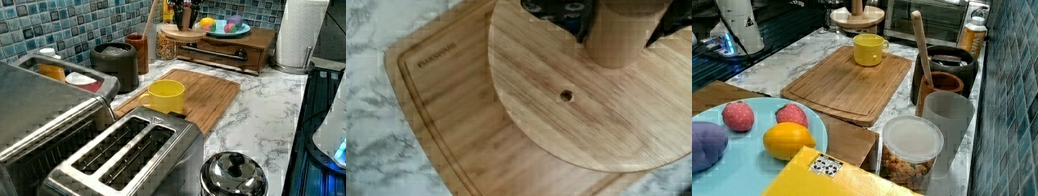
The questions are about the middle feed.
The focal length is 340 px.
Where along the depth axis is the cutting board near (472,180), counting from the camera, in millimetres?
395 mm.

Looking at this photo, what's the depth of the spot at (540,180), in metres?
0.391 m.

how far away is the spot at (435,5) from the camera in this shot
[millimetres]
448 mm.

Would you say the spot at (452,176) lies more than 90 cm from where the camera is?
No.

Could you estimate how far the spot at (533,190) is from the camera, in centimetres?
39.0 cm.

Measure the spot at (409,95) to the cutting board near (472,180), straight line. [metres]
0.123 m.

